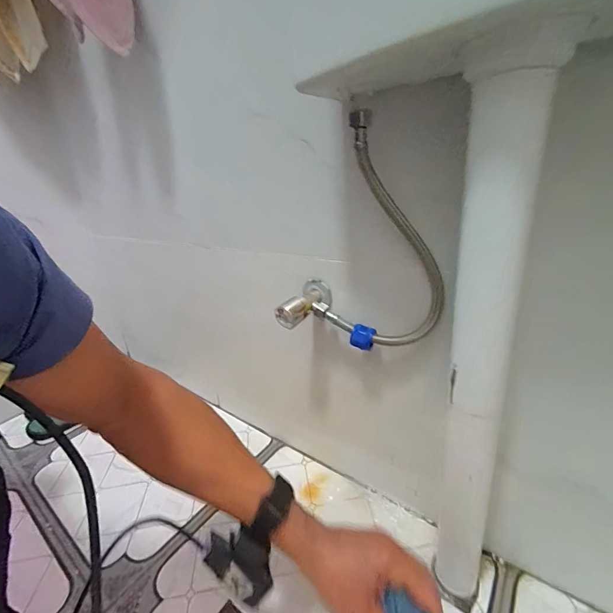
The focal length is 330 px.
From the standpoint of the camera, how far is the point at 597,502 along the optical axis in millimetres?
366

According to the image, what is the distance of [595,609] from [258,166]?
69.8 cm

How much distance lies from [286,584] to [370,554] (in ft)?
0.71

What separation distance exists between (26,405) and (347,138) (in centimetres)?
33.0

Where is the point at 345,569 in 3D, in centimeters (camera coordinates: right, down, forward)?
(3.4, 23.1, 29.1)

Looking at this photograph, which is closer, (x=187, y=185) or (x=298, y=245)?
(x=298, y=245)

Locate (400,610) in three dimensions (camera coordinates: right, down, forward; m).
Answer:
(0.083, 0.267, 0.292)

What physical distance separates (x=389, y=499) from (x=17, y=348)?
21.04 inches

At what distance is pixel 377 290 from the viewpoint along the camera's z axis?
1.372 feet

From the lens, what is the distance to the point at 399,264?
1.261ft

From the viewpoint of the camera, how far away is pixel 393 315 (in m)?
0.41

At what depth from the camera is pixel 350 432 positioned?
1.851ft

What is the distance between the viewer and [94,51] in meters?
0.53

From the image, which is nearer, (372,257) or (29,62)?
(372,257)

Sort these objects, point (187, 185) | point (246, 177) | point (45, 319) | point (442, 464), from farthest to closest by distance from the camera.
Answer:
1. point (187, 185)
2. point (246, 177)
3. point (442, 464)
4. point (45, 319)

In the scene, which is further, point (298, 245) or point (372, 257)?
point (298, 245)

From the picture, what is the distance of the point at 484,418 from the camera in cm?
41.9

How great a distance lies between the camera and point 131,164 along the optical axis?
631 mm

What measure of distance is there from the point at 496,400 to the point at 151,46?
71.4 cm

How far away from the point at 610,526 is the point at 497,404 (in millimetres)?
160

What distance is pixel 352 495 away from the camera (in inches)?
21.58

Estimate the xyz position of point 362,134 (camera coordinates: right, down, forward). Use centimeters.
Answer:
(5.2, -16.1, 30.7)

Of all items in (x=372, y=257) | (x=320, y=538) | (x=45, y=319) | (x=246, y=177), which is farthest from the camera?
(x=246, y=177)
